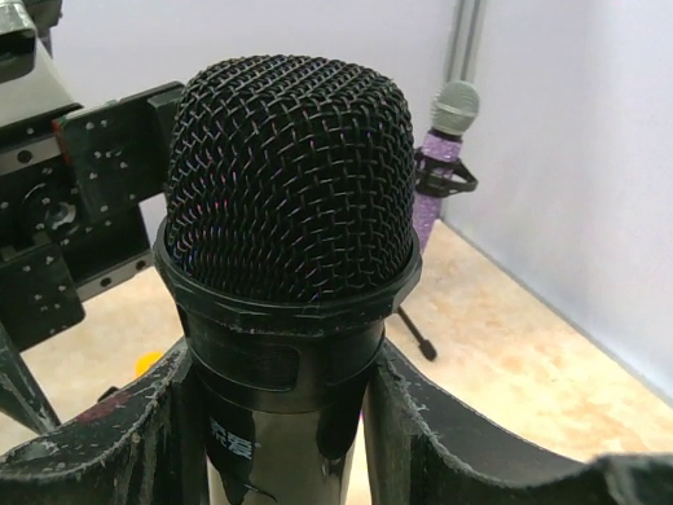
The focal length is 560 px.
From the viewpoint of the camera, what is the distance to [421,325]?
677 mm

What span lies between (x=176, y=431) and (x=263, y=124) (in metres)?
0.055

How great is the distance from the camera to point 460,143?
624 mm

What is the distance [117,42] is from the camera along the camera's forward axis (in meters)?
0.645

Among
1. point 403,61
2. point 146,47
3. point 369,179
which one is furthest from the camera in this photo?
point 403,61

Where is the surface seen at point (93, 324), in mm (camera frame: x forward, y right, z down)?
(624, -279, 83)

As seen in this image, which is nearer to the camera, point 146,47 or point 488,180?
point 146,47

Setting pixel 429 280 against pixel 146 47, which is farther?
pixel 429 280

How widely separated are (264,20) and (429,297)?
408mm

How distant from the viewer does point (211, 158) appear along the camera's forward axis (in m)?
0.095

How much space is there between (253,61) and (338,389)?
0.215 feet

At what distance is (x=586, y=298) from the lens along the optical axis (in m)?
0.716

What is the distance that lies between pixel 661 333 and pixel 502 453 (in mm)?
656

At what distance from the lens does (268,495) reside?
123 mm

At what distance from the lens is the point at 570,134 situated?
2.322ft

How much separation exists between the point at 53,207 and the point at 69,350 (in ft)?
1.281

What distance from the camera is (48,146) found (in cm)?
23.3

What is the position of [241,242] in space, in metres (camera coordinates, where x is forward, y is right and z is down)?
(0.097, -0.017, -0.002)

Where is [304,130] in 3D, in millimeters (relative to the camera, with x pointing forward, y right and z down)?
(92, -5, -20)

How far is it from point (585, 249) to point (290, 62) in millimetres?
686

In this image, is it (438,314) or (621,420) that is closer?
(621,420)

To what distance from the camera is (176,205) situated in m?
0.103

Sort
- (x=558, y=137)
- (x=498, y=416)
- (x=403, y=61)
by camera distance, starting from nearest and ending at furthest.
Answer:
1. (x=498, y=416)
2. (x=558, y=137)
3. (x=403, y=61)
